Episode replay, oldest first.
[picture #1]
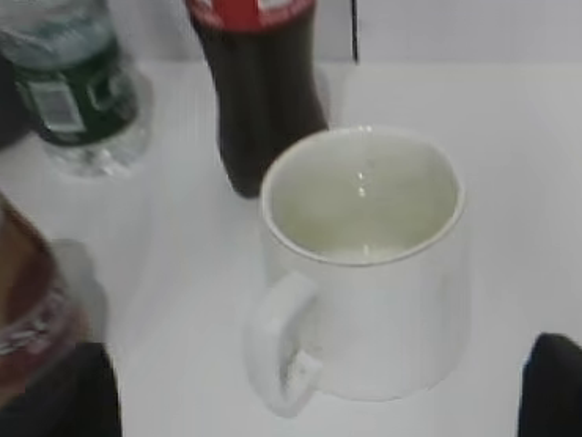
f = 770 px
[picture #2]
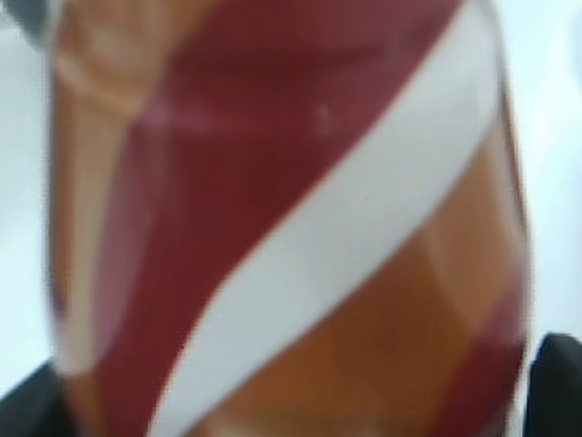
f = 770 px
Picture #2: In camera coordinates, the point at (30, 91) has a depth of 24 cm.
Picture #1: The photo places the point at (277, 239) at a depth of 27 cm.
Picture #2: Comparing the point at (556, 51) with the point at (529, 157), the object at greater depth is the point at (556, 51).
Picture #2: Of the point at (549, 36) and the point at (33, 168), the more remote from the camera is the point at (549, 36).
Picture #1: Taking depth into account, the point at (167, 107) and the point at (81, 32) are 10 cm apart.
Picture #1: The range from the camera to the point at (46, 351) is 30 cm.
